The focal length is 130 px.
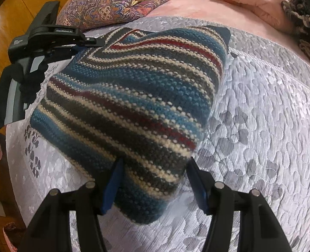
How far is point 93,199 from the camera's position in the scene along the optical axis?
63 millimetres

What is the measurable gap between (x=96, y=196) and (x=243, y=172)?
15.4 centimetres

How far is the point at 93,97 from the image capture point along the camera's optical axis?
12.8 centimetres

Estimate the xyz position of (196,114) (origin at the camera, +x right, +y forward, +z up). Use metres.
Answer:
(0.035, 0.109, 0.010)

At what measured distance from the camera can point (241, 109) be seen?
0.159m

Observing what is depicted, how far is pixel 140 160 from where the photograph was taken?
10.4cm

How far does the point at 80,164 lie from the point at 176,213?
0.121 metres

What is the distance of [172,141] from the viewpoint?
0.102 metres

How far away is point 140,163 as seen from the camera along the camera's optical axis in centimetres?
10.4

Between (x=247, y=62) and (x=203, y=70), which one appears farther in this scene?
(x=247, y=62)

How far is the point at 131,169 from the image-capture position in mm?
106

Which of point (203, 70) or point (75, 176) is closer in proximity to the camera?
point (203, 70)

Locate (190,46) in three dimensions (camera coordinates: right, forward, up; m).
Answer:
(0.039, 0.126, 0.089)

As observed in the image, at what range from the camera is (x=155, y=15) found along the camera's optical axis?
14.91 inches

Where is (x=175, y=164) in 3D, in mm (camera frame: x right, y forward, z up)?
(16, 101, -31)

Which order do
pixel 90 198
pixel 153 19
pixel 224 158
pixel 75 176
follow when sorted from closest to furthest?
pixel 90 198 < pixel 224 158 < pixel 75 176 < pixel 153 19

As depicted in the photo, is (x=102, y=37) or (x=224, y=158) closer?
(x=224, y=158)

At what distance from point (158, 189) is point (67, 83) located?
0.614ft

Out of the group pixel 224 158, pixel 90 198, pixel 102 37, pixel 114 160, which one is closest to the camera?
pixel 90 198

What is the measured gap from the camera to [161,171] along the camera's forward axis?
0.327ft

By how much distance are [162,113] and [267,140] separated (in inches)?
6.01

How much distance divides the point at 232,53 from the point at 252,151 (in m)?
0.211
